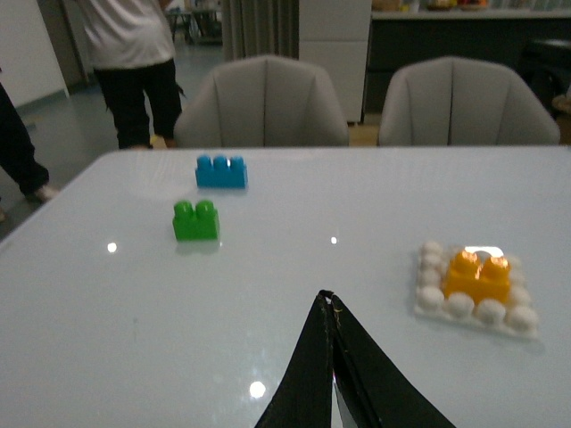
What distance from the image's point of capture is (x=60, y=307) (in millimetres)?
443

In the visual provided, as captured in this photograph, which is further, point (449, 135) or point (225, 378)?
point (449, 135)

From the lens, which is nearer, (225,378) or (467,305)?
(225,378)

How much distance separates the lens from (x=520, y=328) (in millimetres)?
381

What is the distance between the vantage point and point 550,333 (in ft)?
1.266

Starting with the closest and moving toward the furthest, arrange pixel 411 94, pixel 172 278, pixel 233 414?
1. pixel 233 414
2. pixel 172 278
3. pixel 411 94

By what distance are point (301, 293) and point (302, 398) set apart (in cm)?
39.3

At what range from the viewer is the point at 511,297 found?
1.315 feet

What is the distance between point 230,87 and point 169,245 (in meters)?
0.628

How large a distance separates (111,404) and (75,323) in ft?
0.434

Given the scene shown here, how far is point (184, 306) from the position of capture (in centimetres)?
43.6

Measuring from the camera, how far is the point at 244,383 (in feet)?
1.137

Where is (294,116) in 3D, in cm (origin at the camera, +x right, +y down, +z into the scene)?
(2.7, -29.4, 101.5)

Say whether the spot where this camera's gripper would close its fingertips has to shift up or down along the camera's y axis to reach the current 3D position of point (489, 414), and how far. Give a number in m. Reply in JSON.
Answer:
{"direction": "down", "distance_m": 0.153}

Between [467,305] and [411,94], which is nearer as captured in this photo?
[467,305]

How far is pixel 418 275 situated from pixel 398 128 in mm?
597

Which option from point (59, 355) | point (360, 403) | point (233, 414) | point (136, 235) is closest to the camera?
point (360, 403)

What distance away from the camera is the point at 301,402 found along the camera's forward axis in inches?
2.50

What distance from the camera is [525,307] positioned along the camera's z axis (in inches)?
15.32

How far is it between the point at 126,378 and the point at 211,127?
0.789m

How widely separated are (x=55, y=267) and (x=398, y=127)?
0.836 metres

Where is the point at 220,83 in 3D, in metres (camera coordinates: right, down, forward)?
(-0.184, -0.388, 1.010)

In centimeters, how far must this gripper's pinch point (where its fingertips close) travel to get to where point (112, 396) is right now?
33.1

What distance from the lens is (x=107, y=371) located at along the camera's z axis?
36.4 centimetres

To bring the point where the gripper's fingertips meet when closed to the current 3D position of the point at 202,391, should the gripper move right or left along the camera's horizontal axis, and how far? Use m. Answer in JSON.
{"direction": "left", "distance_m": 0.088}

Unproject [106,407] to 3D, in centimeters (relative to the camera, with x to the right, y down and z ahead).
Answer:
(-16.8, 17.7, 33.1)

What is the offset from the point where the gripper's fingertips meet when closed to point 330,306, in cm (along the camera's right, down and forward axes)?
(0.3, 0.1, -1.0)
